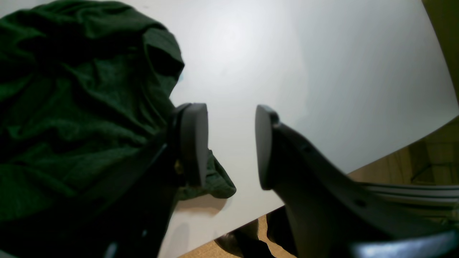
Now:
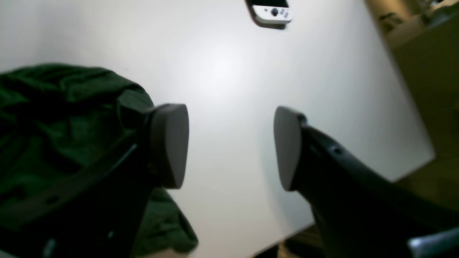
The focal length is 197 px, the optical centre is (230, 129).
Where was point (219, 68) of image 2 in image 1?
[245, 8]
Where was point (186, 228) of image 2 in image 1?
[222, 174]
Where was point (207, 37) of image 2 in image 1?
out of view
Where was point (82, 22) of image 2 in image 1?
out of view
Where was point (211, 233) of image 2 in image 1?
[246, 181]
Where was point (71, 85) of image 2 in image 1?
[89, 19]
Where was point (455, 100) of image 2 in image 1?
out of view
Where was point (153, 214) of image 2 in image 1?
hidden
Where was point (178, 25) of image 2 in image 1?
out of view
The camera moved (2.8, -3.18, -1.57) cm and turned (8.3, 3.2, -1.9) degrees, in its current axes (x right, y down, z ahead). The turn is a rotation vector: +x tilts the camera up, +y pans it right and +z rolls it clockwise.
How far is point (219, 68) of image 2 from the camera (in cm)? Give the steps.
Match in image 1: (245, 8)
Lens distortion: small
With the camera's turn undone = (245, 8) rotated by (-8.3, -3.2, 1.9) degrees = (237, 45)
Parallax in y = 45 - 68 = -23 px
Pixels from centre = 45 - 129 = -84 px
Depth = (focal length * move down - pixels from centre * move ahead) / parallax = (197 * (-3.18) - (-84) * (-1.57)) / (-23) = (-626.46 - 131.88) / (-23) = -758.34 / (-23) = 33.0 cm
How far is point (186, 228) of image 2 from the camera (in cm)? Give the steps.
Match in image 1: (222, 174)
Lens distortion: small
With the camera's turn undone = (222, 174) rotated by (-8.3, -3.2, 1.9) degrees = (208, 205)
Parallax in y = 205 - 228 = -23 px
Pixels from centre = 205 - 129 = 76 px
Depth = (focal length * move down - pixels from centre * move ahead) / parallax = (197 * (-3.18) - 76 * (-1.57)) / (-23) = (-626.46 - (-119.32)) / (-23) = -507.14 / (-23) = 22.0 cm
